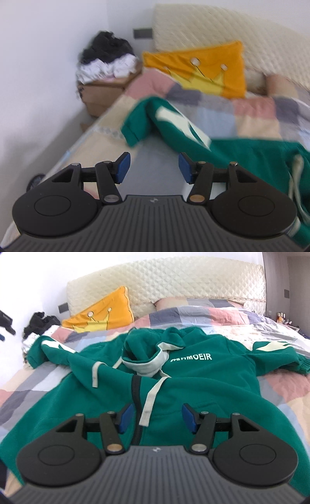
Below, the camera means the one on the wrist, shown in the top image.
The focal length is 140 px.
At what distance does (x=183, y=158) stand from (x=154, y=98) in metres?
0.340

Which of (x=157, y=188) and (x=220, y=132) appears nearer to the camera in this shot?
(x=157, y=188)

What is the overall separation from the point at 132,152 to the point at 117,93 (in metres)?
0.541

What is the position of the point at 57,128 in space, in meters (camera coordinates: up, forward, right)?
(-0.050, 0.866, -0.710)

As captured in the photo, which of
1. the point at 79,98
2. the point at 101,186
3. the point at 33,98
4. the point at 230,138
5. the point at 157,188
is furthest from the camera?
the point at 79,98

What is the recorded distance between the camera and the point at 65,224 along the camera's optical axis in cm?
3.6

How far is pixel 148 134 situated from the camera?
19.00 inches

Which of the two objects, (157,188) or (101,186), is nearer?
(101,186)

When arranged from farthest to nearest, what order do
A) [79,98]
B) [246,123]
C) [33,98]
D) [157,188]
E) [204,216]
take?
[79,98], [33,98], [246,123], [157,188], [204,216]

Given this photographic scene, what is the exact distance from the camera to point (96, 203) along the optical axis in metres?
0.053

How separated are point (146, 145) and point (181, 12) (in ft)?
2.819

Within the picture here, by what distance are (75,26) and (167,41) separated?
67.6 centimetres

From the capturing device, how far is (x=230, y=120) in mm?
538

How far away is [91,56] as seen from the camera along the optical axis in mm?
848

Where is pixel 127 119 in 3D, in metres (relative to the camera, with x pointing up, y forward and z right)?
(0.007, 0.429, -0.084)

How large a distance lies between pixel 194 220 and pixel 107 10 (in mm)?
1428

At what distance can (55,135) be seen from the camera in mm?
861

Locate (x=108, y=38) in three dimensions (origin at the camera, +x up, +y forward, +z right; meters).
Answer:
(0.637, 0.950, -0.366)

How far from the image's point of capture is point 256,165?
13.51 inches

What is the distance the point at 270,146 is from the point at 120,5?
4.442ft

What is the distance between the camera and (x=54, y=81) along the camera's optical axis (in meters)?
0.760

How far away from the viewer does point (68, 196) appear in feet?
0.175
